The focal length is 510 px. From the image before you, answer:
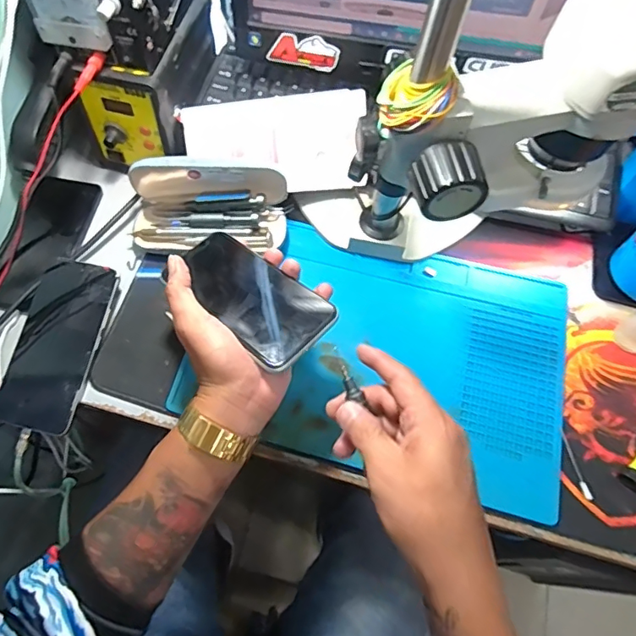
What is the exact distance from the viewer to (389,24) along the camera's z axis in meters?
0.468

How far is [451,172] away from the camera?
376mm

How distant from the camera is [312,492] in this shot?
1.096 m

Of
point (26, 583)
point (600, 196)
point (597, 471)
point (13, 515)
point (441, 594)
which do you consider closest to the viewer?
point (441, 594)

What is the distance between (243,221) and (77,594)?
35.4cm

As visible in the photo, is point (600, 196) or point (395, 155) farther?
point (600, 196)

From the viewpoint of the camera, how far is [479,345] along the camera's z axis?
19.82 inches

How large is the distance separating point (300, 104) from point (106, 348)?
307 millimetres

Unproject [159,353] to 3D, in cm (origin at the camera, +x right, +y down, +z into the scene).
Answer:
(-15.4, 3.3, 47.6)

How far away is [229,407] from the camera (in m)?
0.367

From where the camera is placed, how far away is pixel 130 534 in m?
0.360

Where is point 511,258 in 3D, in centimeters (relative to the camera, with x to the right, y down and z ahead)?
(19.4, -6.3, 54.7)

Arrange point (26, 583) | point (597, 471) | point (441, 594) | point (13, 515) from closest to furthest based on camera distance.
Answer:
point (441, 594) < point (26, 583) < point (597, 471) < point (13, 515)

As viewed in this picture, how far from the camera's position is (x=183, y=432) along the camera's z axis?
1.214 feet

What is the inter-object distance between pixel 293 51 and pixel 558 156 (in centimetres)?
26.5

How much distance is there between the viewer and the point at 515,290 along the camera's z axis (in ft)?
1.750

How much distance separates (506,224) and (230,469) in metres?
0.385

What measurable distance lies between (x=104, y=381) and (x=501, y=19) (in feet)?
1.570

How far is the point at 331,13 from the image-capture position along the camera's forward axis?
46.6 centimetres

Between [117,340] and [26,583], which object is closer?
[26,583]

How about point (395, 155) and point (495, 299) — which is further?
point (495, 299)

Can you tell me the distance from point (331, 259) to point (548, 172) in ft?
0.672

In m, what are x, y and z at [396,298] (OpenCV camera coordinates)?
(0.076, -0.020, 0.526)
